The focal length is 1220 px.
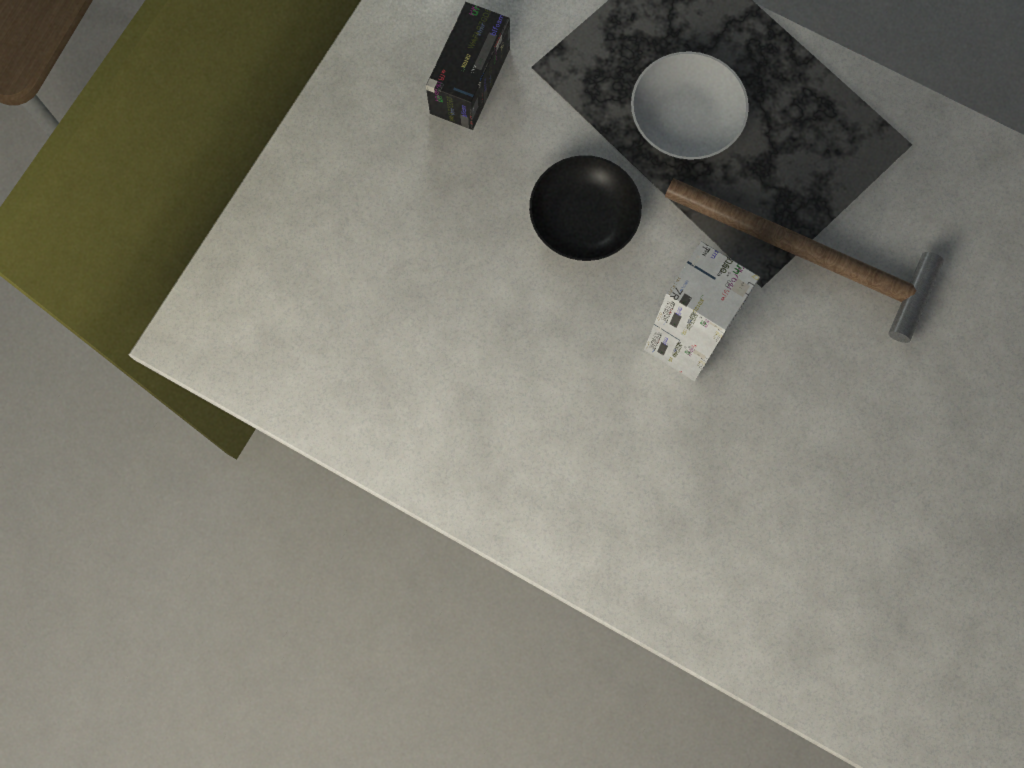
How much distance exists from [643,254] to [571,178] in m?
0.129

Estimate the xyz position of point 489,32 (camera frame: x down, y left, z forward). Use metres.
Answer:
(-0.424, 0.027, 1.473)

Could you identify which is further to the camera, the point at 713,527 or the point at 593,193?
the point at 593,193

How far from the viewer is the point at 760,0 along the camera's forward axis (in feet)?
8.125

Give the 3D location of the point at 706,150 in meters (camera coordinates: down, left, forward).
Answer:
(-0.287, -0.239, 1.499)

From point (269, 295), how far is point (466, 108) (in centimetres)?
32.8

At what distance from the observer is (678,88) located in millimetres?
1531

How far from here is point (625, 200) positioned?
4.883ft

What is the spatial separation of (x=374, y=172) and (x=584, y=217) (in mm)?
266

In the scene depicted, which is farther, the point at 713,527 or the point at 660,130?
the point at 660,130

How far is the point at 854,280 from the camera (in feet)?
4.797

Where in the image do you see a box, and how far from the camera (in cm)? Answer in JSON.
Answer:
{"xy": [468, 65], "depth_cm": 146.3}

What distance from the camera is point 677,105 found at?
1.526 metres

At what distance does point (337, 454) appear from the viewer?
1.429 m

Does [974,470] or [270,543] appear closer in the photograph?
[974,470]

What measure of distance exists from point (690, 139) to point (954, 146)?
0.329m

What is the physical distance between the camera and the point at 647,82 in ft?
4.975

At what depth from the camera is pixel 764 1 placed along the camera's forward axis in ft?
8.123
